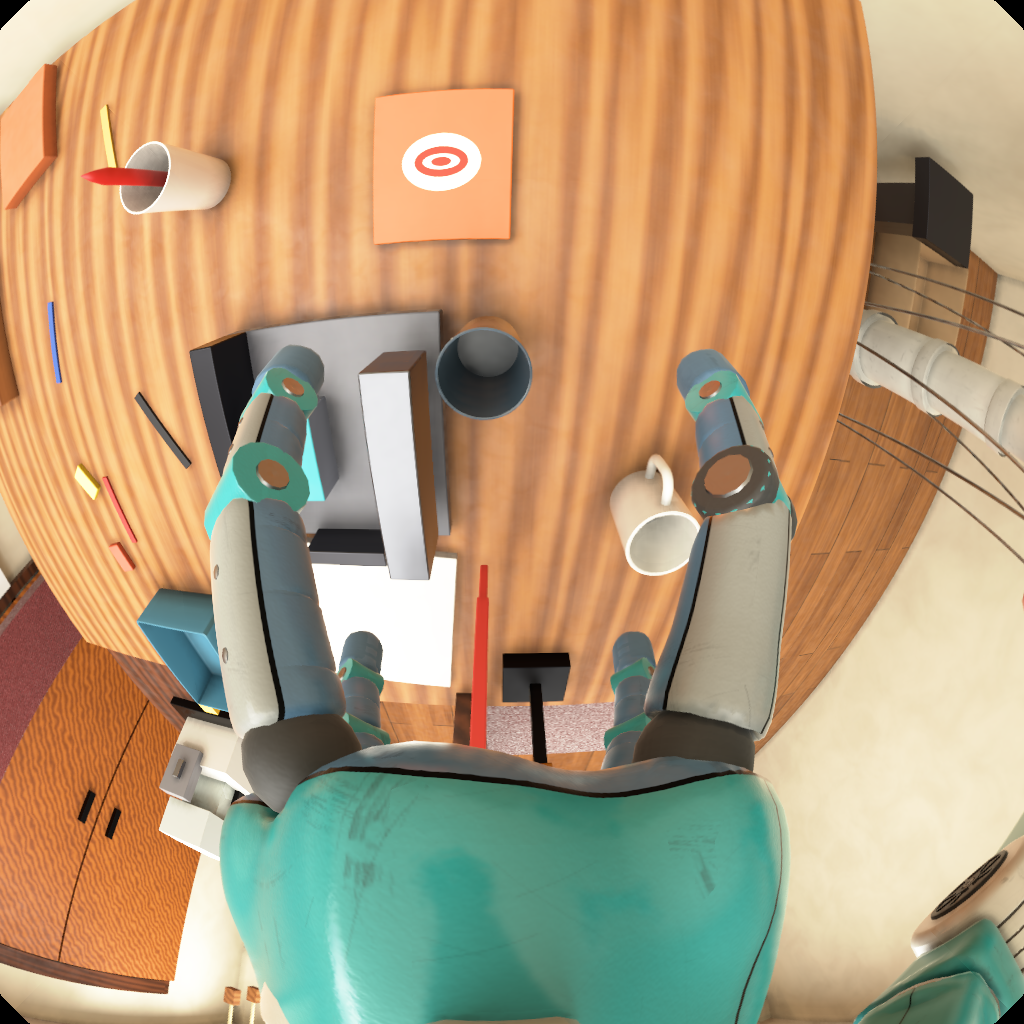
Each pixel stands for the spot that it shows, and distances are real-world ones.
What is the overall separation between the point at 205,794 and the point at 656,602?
134.6 centimetres

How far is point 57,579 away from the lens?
0.593m

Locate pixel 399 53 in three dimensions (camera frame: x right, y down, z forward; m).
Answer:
(-0.108, -0.440, 0.223)

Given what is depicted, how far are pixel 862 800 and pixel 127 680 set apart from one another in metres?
4.541

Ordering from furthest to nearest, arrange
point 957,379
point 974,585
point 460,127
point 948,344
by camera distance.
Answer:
point 974,585, point 948,344, point 957,379, point 460,127

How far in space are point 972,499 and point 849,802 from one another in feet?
6.718

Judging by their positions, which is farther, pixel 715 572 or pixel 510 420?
pixel 510 420

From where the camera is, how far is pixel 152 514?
19.76 inches

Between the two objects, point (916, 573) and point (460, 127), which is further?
point (916, 573)

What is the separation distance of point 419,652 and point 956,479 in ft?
8.298

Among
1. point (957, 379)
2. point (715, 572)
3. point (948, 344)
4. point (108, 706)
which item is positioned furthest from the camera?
point (108, 706)

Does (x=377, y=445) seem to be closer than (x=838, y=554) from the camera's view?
Yes

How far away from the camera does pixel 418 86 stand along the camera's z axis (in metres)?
0.248

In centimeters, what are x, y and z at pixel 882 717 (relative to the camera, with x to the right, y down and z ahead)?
(224.2, 124.3, 164.9)

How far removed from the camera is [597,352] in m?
0.409

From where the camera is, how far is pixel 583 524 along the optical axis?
528 mm

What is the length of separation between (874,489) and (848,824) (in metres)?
2.267

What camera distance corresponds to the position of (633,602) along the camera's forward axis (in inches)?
23.99

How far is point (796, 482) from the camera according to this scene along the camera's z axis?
1.637ft

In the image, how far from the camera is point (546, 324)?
0.393 metres

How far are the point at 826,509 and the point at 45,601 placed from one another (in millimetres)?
3522

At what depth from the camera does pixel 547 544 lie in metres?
0.544

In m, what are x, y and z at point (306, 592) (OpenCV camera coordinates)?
(-0.028, 0.011, 0.053)
